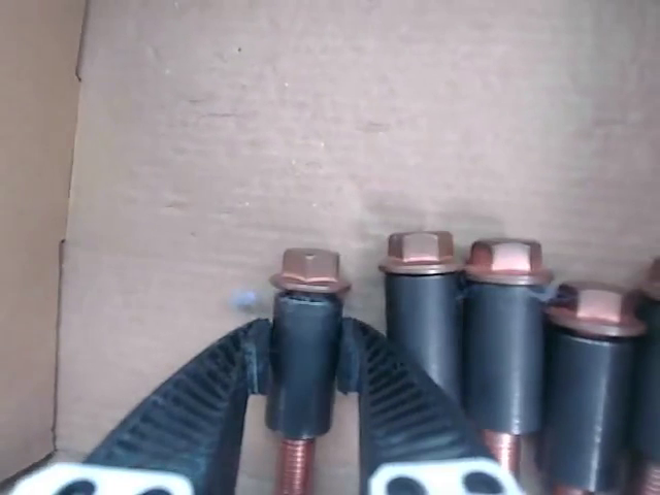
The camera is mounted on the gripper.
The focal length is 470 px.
Query: checking depth order, the spot at (362, 344) or the spot at (329, 152) nearer the camera?
Result: The spot at (362, 344)
Query: Does the box floor at (310, 124) lie farther from the camera than the spot at (295, 396)?
Result: Yes
Query: Could you estimate how far the spot at (586, 205) is from the camera?
Result: ~0.131 m
Query: Tell me the distance from the viewpoint to the spot at (65, 420).
Result: ~0.166 m
Query: What is the Euclidean distance between the spot at (295, 396) and the box floor at (310, 124)?
Result: ~0.081 m
Query: Distance from camera to the spot at (642, 469): does it exceed 0.07 m?
Result: Yes
